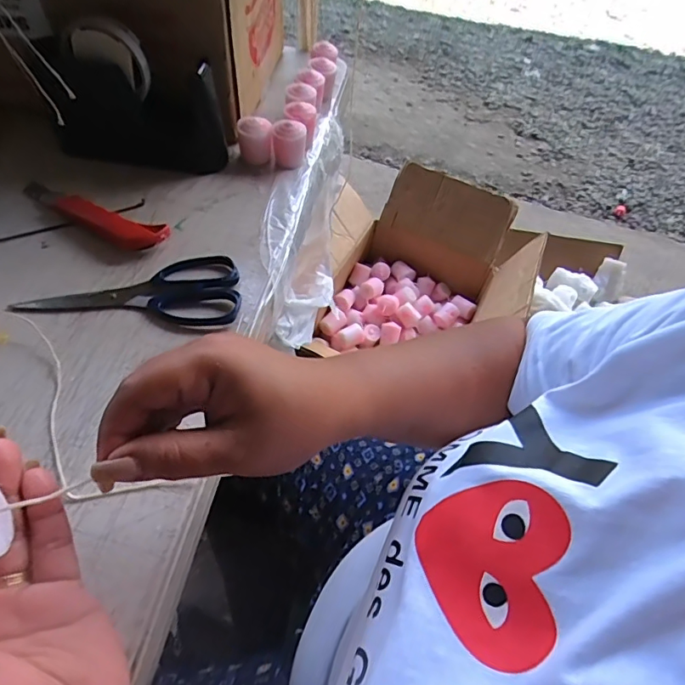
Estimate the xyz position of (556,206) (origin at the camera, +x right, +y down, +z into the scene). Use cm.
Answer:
(84.4, -53.8, 191.1)

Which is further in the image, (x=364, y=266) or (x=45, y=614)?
(x=364, y=266)

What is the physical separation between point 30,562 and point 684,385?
29.2cm

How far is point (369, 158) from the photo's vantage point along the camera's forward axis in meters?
1.978

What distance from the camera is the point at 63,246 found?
0.452 meters

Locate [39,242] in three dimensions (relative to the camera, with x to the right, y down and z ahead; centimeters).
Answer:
(-28.4, -9.4, 45.4)

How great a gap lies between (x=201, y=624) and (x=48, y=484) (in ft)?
2.724

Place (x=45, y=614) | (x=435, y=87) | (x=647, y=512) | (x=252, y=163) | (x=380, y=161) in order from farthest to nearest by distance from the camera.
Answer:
1. (x=435, y=87)
2. (x=380, y=161)
3. (x=252, y=163)
4. (x=45, y=614)
5. (x=647, y=512)

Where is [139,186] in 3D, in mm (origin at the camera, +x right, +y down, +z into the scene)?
(-214, -165, 512)

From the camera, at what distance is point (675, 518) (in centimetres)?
16.7

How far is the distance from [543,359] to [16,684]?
293mm

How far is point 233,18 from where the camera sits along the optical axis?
47.7 centimetres

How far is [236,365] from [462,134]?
2205 mm

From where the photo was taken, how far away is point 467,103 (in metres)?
2.283

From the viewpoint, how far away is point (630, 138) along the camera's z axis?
2.222m

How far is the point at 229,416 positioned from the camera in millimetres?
211

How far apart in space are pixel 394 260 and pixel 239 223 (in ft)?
1.994

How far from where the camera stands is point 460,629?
0.651ft

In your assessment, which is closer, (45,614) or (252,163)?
(45,614)

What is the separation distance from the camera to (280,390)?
214 millimetres

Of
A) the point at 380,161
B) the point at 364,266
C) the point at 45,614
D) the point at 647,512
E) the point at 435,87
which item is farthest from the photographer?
the point at 435,87

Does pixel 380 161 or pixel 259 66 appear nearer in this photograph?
pixel 259 66

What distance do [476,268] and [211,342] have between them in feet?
2.855
